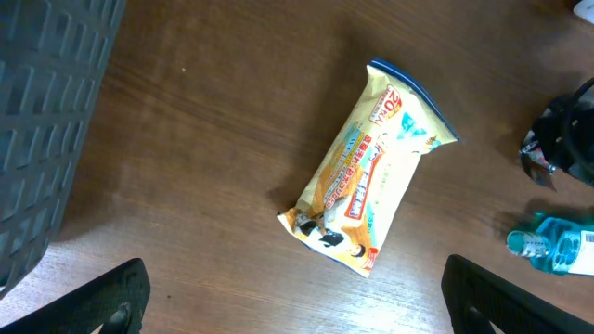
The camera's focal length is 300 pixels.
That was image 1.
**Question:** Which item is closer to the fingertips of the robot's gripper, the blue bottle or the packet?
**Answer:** The packet.

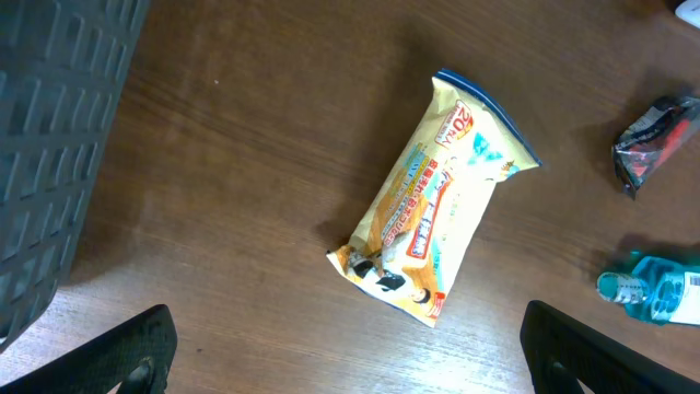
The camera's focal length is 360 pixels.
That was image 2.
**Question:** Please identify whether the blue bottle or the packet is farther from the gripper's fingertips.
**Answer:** The blue bottle.

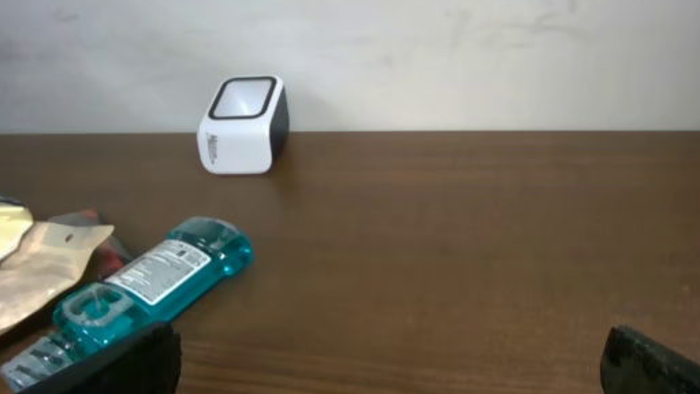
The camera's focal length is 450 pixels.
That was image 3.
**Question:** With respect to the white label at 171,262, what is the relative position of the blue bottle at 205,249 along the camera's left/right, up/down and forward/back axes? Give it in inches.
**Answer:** Right: 0.8 inches, up: 0.3 inches, forward: 0.6 inches.

